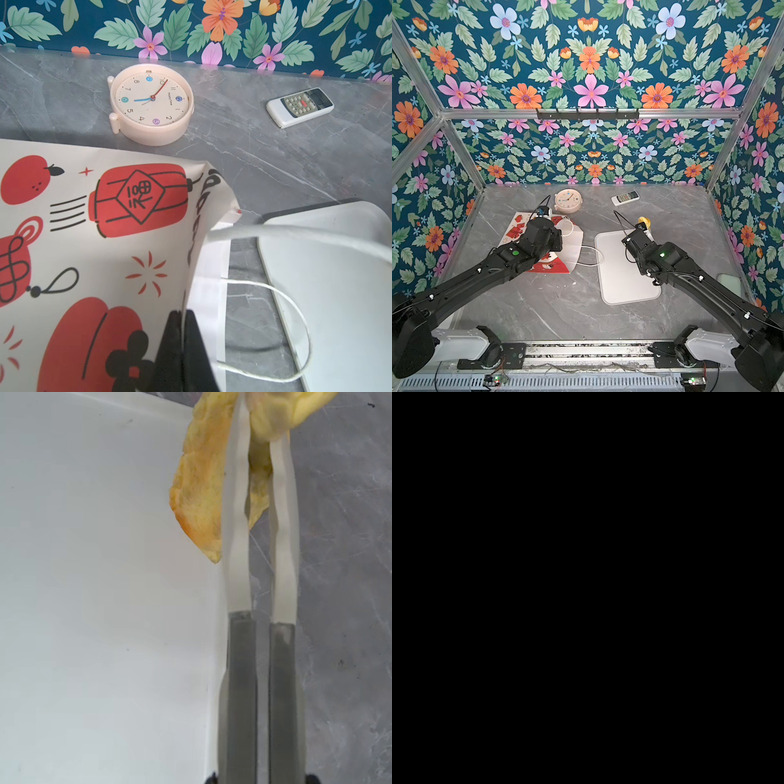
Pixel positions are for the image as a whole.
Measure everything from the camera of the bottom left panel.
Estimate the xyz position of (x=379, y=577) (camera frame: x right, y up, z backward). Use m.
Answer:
(0.184, 0.010, -0.299)

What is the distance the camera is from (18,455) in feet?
0.81

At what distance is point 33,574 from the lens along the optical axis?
23.8 centimetres

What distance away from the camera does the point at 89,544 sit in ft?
0.81

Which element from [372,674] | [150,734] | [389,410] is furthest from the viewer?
[389,410]

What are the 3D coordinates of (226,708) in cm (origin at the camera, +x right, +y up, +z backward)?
(0.8, -2.8, -8.0)

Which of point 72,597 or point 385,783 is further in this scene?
point 385,783

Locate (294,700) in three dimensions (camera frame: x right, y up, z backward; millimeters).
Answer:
(24, -25, -75)

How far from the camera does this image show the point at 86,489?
0.25m

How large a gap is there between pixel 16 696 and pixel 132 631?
0.08 metres

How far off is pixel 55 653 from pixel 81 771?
0.07 meters

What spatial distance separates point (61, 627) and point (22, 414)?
5.38 inches

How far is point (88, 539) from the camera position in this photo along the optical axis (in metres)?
0.25

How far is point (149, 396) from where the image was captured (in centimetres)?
26.6

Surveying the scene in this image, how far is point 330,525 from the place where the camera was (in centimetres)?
29.5

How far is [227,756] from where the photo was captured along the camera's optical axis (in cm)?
7.3

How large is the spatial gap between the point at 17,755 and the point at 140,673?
0.274ft

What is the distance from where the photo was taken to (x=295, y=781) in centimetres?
7.0

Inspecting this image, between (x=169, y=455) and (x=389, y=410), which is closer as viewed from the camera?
(x=169, y=455)

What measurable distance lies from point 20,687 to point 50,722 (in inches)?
1.08

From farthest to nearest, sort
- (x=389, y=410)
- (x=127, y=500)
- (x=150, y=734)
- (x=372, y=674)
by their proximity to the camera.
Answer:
(x=389, y=410) > (x=372, y=674) > (x=127, y=500) > (x=150, y=734)

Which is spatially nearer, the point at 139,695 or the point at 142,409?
the point at 139,695

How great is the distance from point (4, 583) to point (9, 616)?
20 mm
